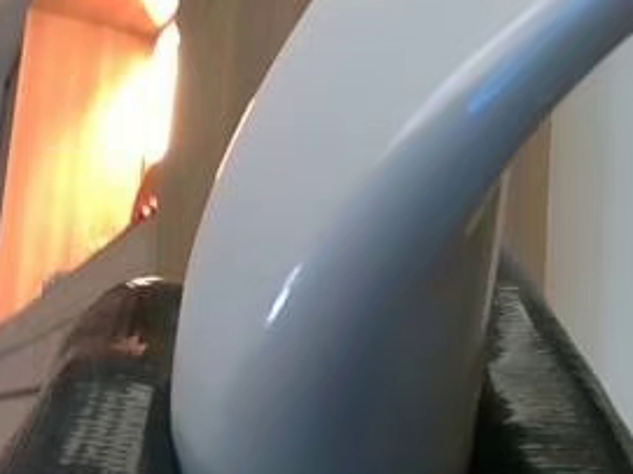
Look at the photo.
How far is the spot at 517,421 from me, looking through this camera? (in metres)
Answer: 0.064 m.
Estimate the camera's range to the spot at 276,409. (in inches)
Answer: 2.3 in.
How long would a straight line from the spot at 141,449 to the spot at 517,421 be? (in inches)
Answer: 1.0 in.
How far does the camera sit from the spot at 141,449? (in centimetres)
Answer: 6.1 cm.
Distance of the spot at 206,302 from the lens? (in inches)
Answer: 2.4 in.
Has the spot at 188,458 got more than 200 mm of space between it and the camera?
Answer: No.
